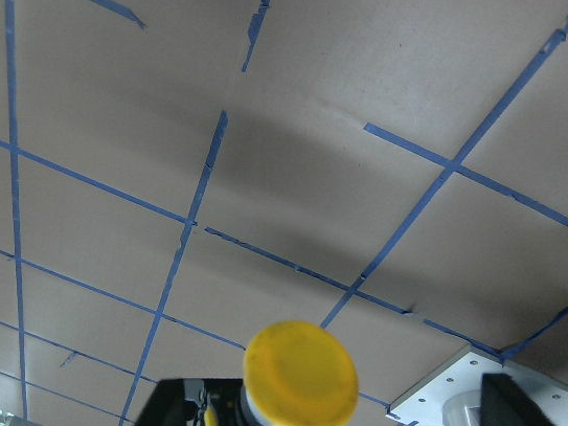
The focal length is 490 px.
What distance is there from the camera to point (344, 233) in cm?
60.3

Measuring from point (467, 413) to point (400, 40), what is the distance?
58.1cm

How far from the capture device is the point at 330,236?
0.611m

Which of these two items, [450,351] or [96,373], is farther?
[96,373]

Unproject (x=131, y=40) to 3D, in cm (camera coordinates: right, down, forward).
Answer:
(-15.2, -17.2, 48.6)

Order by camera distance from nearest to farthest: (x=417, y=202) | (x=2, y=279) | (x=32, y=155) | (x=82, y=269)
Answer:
(x=417, y=202) → (x=32, y=155) → (x=82, y=269) → (x=2, y=279)

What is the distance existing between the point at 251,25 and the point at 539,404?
69.8 centimetres

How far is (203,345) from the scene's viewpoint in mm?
849

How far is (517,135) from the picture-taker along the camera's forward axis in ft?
1.538

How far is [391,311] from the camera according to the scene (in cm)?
68.4

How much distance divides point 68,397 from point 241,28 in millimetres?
995

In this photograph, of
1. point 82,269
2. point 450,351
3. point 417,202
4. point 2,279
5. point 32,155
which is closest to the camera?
point 417,202

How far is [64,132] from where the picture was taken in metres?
0.585

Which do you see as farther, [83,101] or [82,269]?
[82,269]

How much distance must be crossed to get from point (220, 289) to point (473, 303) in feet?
1.174

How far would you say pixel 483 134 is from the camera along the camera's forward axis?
47.5cm

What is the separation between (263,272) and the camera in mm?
684

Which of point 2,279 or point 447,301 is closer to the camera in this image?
point 447,301

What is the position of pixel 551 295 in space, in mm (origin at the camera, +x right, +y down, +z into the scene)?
(335, 103, 601)

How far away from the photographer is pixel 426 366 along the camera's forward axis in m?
0.758

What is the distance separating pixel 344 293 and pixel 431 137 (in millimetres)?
275

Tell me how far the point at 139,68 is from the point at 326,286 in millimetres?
368

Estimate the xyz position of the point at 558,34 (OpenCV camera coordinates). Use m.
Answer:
(0.229, -0.150, 0.400)
